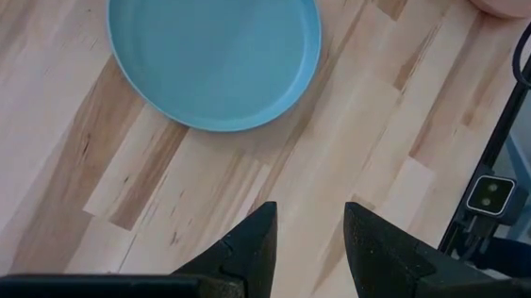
From the viewpoint of this photo, the blue plate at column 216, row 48 is 28.8 centimetres away.
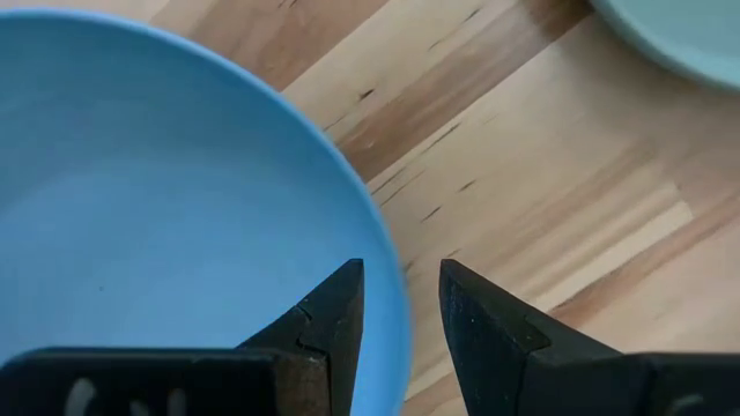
From the viewpoint of this photo, the blue plate at column 186, row 206 is 14.0 centimetres away.
